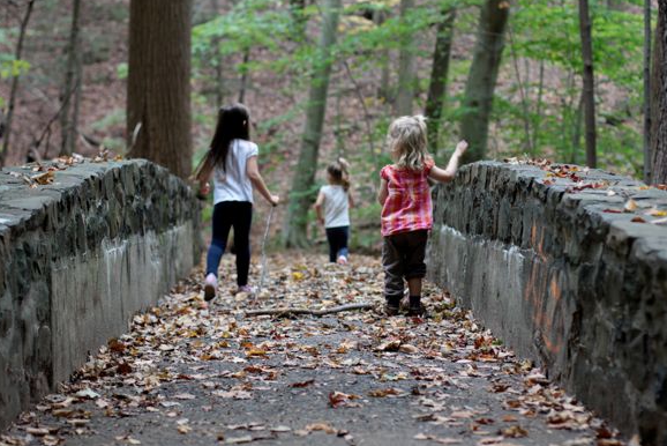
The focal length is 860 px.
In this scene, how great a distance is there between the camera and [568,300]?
459cm

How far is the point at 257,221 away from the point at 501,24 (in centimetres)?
1230

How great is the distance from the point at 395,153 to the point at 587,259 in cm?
343

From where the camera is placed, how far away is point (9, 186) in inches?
219

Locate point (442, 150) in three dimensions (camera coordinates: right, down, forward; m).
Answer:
(2.13, -1.41, 16.73)

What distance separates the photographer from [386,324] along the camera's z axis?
7317 mm

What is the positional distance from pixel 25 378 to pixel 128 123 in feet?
30.1

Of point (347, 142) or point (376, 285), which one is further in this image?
point (347, 142)

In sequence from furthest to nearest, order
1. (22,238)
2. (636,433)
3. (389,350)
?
1. (389,350)
2. (22,238)
3. (636,433)

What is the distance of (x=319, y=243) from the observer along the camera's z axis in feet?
71.5

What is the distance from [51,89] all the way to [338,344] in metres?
27.2

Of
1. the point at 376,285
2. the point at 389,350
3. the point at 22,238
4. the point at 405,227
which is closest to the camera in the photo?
the point at 22,238

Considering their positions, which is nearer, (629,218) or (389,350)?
(629,218)

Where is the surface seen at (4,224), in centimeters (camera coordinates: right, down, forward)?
(-158, 1, 414)

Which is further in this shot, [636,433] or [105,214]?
[105,214]

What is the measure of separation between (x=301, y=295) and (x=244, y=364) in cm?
381

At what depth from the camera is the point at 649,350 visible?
11.2 ft

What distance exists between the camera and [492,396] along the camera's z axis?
15.5ft

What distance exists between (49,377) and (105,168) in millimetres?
2408

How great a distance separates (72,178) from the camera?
5.90 m

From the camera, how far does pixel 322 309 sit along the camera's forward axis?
8261 millimetres

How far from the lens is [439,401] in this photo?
4648 millimetres

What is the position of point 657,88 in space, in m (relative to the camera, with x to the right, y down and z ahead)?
(3.12, -1.29, 8.22)
